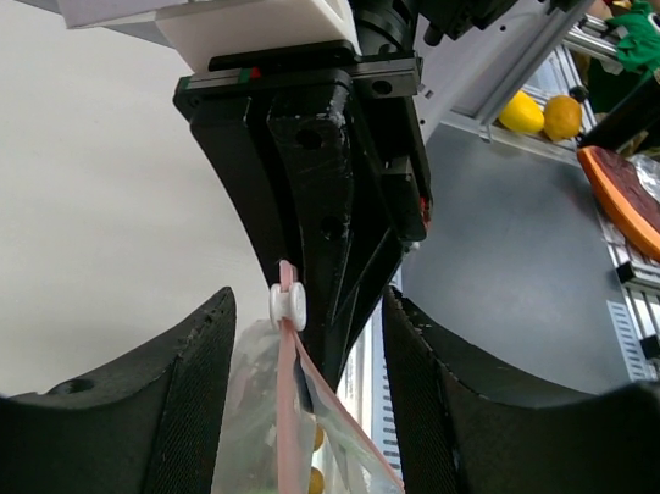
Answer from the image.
Subtracting the depth of the surface at (131,390) from that of the surface at (27,114) gives 478 millimetres.
In this image, the surface at (487,207) is behind the surface at (461,44) by roughly 306 millimetres.
The camera depth at the surface at (648,159) is 1191 millimetres.
The nearer to the camera, of the surface at (271,51) and the surface at (383,445), is the surface at (271,51).
The actual distance between the surface at (131,390) and the surface at (461,44) is close to 442 millimetres.
